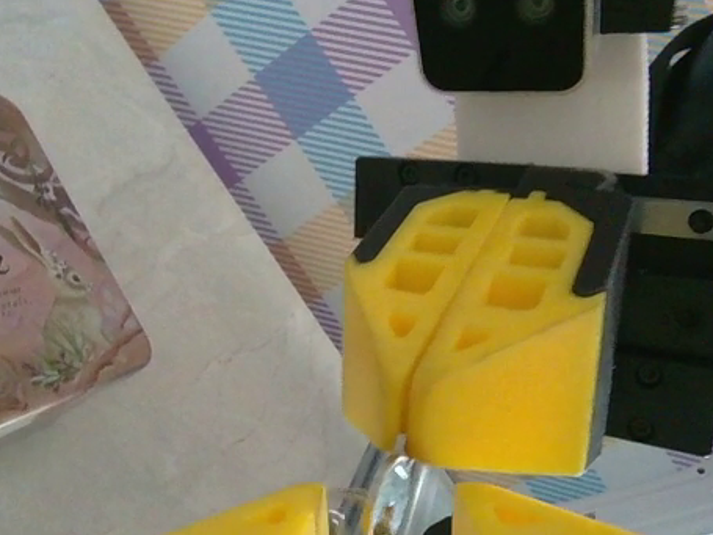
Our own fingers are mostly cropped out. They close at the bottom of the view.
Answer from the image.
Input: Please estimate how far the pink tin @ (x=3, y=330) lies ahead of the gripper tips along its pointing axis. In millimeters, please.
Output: 173 millimeters
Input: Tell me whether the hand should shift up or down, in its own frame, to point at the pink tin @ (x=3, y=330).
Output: down
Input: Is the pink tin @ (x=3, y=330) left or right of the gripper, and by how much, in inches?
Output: left 6.9 inches
